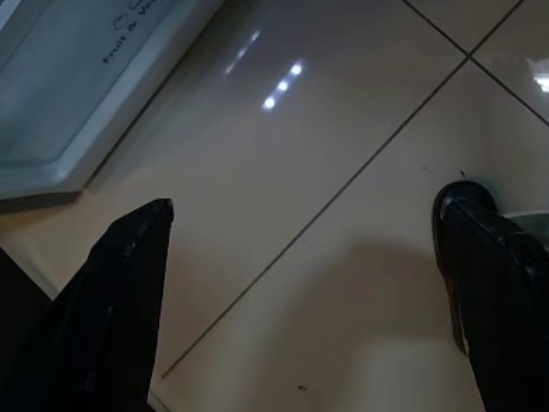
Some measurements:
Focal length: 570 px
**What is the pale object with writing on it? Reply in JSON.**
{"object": "fridge drawer"}

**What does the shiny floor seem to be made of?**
Glossy ceramic tiles

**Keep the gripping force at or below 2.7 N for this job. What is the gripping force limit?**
The gripping force limit is 2.7 N.

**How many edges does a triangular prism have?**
Nine edges

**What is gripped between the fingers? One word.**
Nothing

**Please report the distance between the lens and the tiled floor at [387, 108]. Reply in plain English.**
Somewhere near 59.7 cm.

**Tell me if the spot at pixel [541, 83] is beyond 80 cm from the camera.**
No.

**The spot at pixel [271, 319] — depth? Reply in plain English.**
Around 64.5 cm.

